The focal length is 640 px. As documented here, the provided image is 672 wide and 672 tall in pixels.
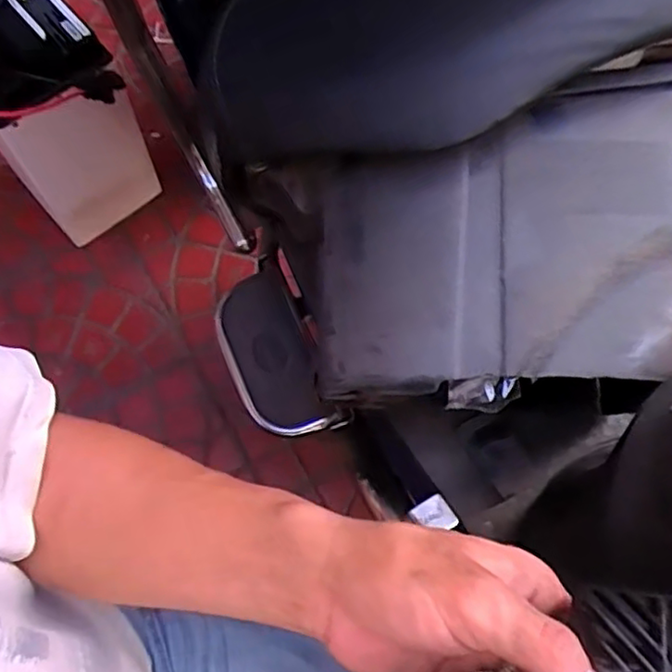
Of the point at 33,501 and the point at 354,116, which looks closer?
the point at 33,501

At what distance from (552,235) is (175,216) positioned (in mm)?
759

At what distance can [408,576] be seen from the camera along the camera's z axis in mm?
268

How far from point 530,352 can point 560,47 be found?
0.176 meters

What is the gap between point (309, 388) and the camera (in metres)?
0.681

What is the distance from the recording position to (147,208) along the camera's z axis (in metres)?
1.032

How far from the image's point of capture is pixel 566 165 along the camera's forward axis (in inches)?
16.37

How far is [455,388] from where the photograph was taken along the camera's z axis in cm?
39.0

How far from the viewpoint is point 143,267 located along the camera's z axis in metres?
1.013

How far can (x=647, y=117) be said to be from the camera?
0.424m

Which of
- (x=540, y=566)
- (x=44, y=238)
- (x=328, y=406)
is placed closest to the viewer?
(x=540, y=566)

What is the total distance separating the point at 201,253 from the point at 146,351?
18.2cm

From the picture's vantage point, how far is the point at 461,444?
1.792ft

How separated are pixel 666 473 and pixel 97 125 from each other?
0.760 meters

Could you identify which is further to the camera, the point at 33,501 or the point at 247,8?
the point at 247,8

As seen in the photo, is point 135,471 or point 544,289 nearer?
point 135,471

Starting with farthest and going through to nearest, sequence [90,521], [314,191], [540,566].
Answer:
[314,191] > [90,521] > [540,566]

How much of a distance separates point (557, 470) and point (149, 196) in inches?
29.84

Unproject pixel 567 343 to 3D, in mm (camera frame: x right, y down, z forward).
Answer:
(142, 5, 396)

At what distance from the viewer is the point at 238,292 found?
0.739m

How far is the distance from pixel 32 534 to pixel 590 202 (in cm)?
38.8

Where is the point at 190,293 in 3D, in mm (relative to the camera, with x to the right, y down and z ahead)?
(-226, -65, 998)

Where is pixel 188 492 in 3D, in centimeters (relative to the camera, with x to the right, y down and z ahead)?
(-7.9, 8.4, 34.2)
